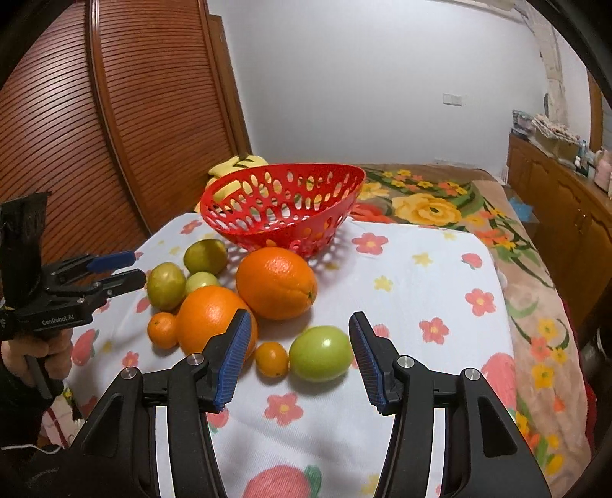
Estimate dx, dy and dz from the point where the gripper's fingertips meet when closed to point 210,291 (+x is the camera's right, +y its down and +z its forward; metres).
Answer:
(-0.085, -0.001, 0.078)

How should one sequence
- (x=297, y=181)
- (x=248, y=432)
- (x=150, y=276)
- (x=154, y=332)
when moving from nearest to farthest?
1. (x=248, y=432)
2. (x=154, y=332)
3. (x=150, y=276)
4. (x=297, y=181)

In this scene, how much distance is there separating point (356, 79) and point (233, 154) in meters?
1.265

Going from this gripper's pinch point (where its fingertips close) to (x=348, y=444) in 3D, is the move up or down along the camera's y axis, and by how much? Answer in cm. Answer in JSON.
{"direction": "down", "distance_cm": 11.9}

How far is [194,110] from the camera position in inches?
36.85

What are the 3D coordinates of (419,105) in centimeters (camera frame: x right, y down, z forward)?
(100.3, -123.8, 150.0)

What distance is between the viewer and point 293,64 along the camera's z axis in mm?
1605

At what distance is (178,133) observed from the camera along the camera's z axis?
0.885m

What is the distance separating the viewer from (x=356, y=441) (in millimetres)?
144

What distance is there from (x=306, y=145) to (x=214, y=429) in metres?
2.315

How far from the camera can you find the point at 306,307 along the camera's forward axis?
230 millimetres

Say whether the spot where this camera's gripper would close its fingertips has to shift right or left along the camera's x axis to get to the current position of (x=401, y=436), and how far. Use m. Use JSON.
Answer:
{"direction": "right", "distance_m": 0.026}

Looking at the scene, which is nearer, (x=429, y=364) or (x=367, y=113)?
(x=429, y=364)

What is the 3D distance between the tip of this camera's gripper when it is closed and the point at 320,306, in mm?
145

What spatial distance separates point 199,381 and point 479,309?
287mm

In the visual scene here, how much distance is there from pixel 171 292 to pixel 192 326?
0.402 feet

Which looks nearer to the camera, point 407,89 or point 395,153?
point 407,89

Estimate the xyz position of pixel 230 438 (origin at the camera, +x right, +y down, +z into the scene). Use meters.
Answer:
(-0.062, 0.167, 0.158)

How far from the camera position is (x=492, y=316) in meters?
0.199

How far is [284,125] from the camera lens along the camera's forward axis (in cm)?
205.5

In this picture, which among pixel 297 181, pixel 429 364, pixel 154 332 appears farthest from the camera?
pixel 297 181

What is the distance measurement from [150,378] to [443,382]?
0.109 metres

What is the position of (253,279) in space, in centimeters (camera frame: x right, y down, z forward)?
(-4.4, 2.5, 22.3)

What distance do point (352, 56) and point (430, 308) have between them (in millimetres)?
2083

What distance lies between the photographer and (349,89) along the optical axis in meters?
1.629

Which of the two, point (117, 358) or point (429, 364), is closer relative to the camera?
point (429, 364)

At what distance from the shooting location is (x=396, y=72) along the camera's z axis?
1.385m
